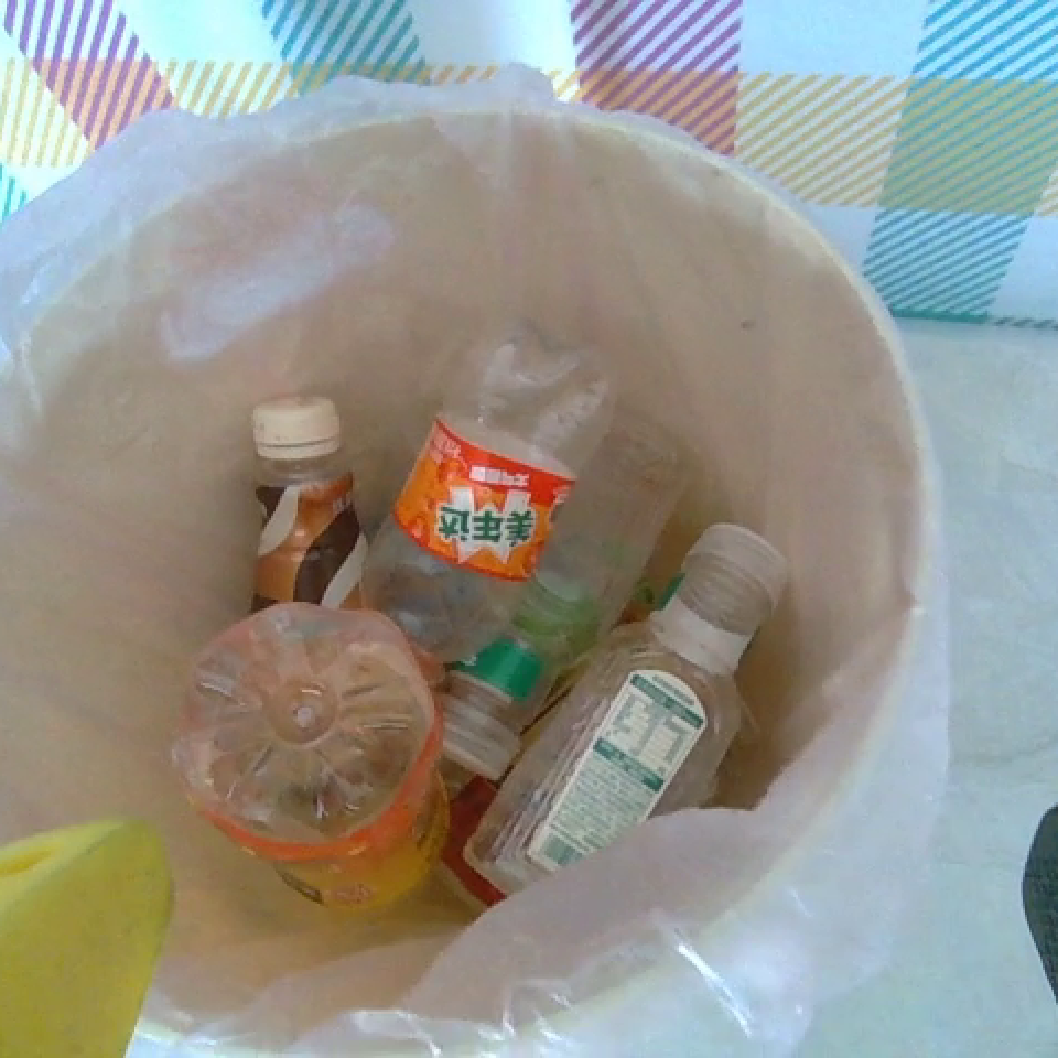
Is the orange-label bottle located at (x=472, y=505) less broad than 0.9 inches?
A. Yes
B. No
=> B. No
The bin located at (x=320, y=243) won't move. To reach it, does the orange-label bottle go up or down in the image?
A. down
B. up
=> B. up
